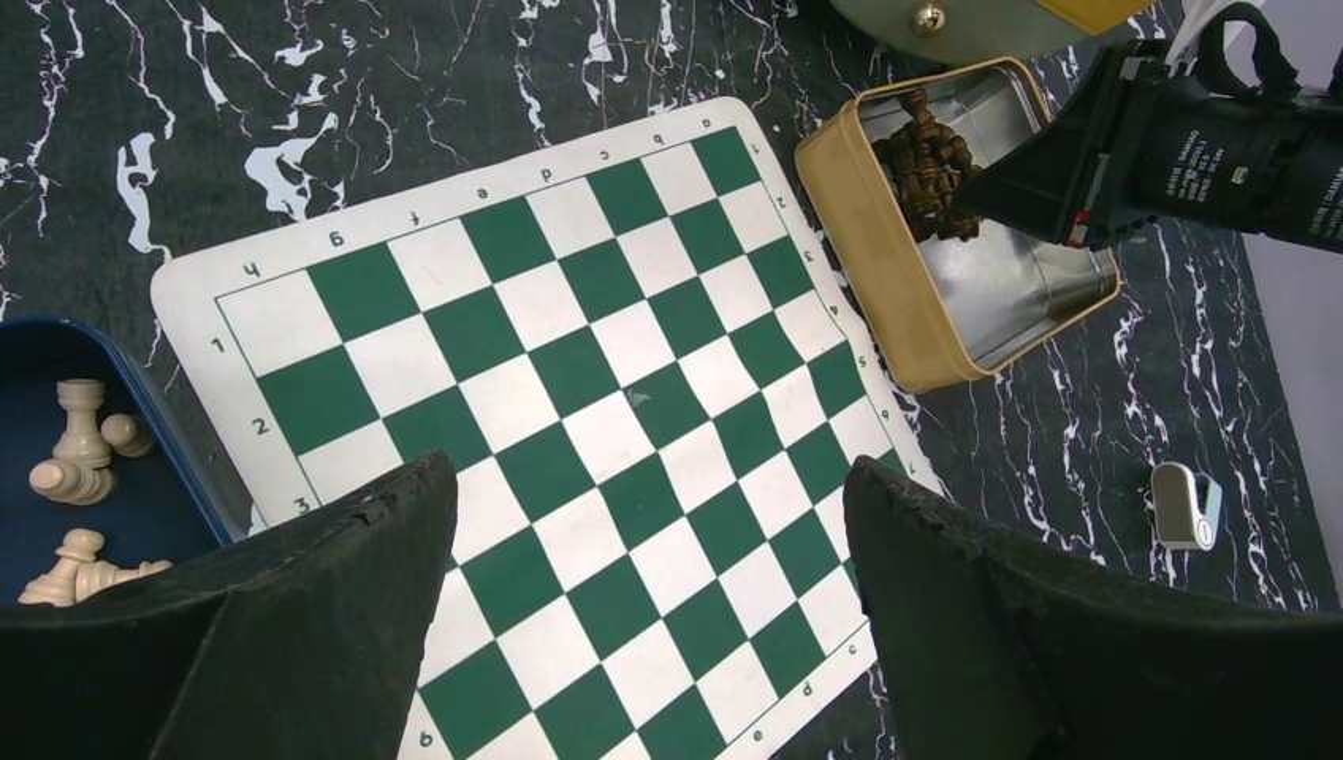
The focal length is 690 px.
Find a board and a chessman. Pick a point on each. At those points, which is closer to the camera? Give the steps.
Board: pixel (570, 317), depth ~ 34.8 cm
Chessman: pixel (925, 157), depth ~ 45.7 cm
Depths: 34.8 < 45.7
Closer: board
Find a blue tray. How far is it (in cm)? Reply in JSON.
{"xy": [155, 518], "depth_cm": 25.8}
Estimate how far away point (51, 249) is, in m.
0.261
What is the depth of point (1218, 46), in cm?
31.0
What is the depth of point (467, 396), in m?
0.318
